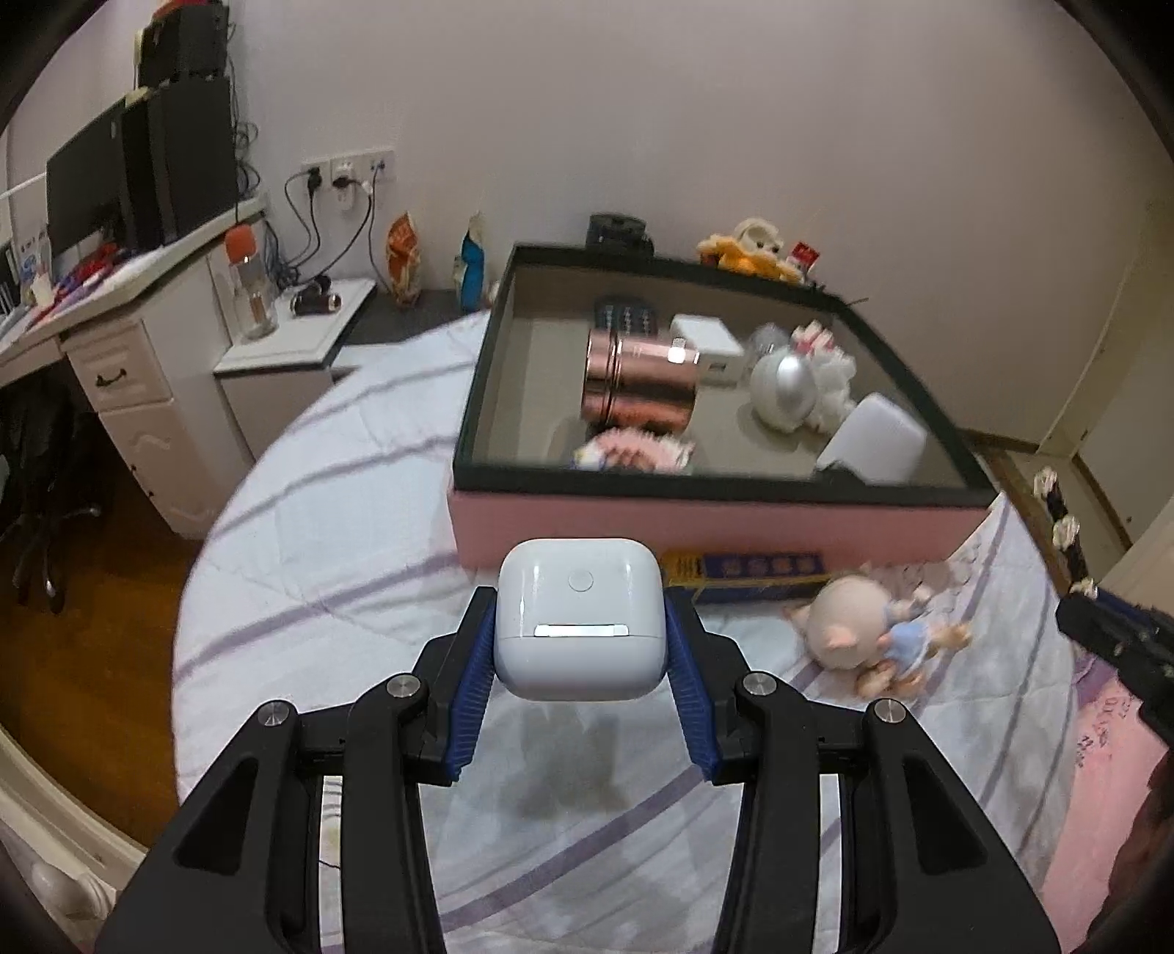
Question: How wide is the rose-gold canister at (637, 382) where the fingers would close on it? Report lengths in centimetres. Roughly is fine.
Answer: 5

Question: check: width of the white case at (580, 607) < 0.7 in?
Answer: No

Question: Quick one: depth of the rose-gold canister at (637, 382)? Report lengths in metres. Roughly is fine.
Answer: 0.20

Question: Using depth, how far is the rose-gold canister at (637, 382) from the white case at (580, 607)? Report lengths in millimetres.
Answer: 125

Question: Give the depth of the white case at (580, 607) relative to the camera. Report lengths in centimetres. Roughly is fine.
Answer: 10

